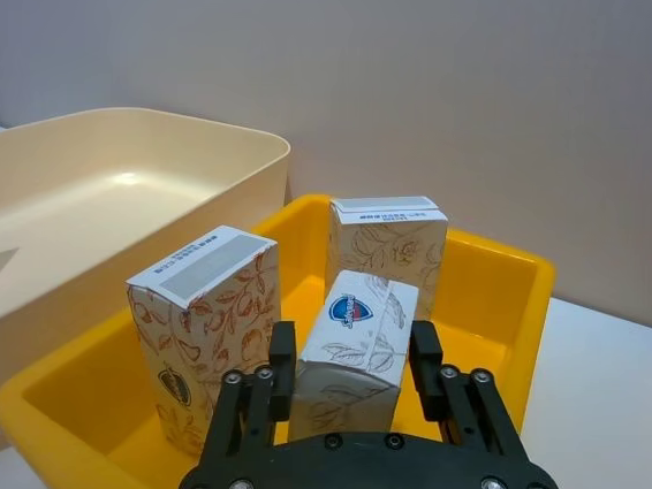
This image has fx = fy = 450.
Find the depth of point (69, 107). Use a full sentence. As far as I can tell, point (69, 107) is 59.3 centimeters from the camera.
Find the depth of point (646, 2). Use a full sentence. As far as I can tell, point (646, 2) is 27.0 centimeters from the camera.
Find the depth of point (55, 213). Use a full sentence. As far as I can tell, point (55, 213) is 44.5 centimeters from the camera.
